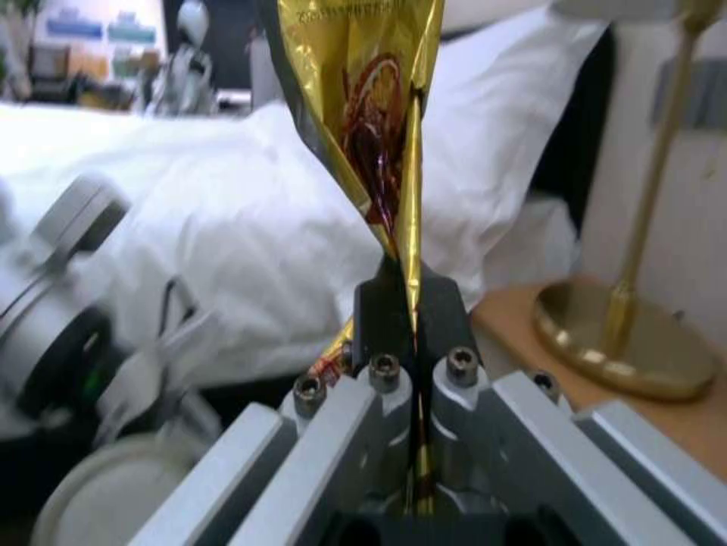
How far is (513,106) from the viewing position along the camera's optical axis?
763 millimetres

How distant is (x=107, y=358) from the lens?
25.2 cm

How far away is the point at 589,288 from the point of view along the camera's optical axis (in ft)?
2.066

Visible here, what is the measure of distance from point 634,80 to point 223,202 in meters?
0.802

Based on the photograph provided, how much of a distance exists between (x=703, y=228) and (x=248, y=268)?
30.81 inches

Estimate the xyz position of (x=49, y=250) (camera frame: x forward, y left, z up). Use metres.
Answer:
(0.257, 0.222, 0.013)

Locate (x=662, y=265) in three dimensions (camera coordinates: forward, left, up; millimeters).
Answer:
(710, -577, 14)

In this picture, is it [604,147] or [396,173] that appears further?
[604,147]

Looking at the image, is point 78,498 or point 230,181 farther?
point 230,181

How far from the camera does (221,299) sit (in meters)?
0.551

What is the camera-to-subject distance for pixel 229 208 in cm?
57.7

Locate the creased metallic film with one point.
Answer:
(371, 113)

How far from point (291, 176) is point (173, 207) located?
223 mm

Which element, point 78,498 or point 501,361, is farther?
point 501,361

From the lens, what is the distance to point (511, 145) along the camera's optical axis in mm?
755

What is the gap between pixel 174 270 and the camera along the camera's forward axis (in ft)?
1.721

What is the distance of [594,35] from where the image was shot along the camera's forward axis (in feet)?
2.420

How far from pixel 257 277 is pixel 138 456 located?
1.144 feet
